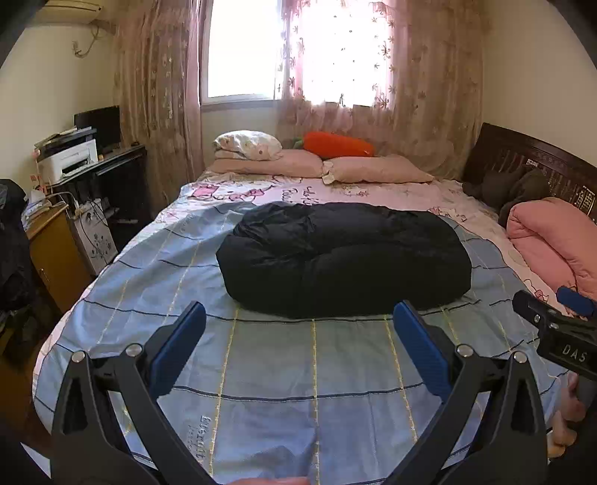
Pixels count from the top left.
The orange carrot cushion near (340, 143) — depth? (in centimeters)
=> approx. 140.6 cm
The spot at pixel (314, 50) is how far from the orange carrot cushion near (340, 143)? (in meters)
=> approx. 0.703 m
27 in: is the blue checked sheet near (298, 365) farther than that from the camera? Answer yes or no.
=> no
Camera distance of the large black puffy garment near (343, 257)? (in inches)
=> approx. 17.7 in
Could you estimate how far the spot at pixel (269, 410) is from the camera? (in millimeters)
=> approx. 282 mm
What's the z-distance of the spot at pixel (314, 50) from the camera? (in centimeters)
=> approx. 116.5 cm
